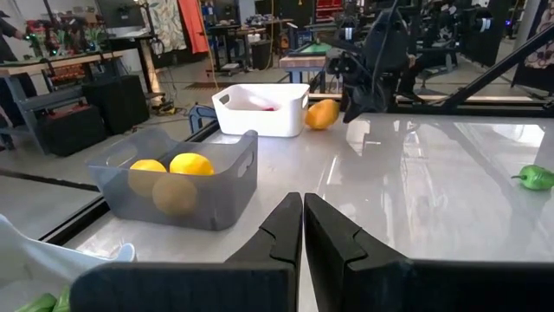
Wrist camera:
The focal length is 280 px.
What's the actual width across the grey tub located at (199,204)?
20.8 cm.
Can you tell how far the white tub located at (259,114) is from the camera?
55.6 cm.
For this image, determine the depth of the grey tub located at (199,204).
31.9 cm.
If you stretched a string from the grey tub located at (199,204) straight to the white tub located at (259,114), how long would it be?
27.9 cm.
